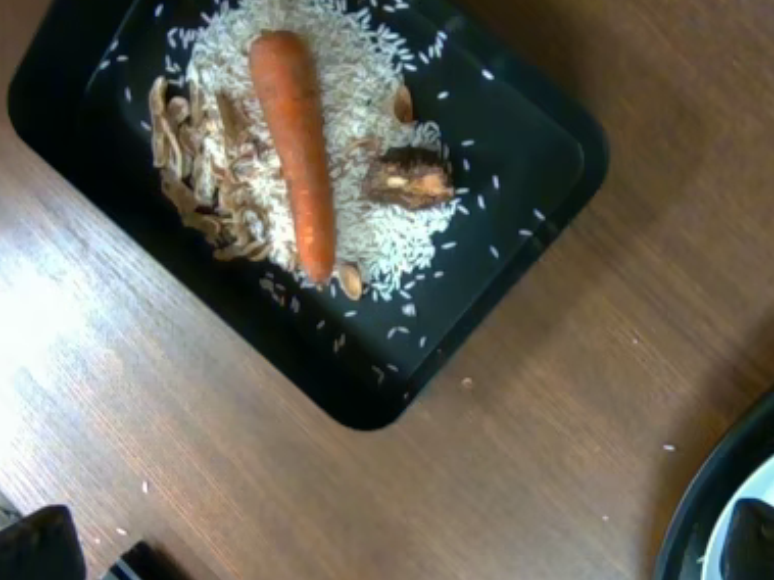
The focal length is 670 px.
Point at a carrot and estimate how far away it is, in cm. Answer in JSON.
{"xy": [280, 64], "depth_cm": 31.9}
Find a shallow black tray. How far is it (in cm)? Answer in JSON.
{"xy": [101, 50], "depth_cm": 37.0}
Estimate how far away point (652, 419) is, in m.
0.334
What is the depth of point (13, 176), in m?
0.404
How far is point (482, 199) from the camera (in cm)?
33.4
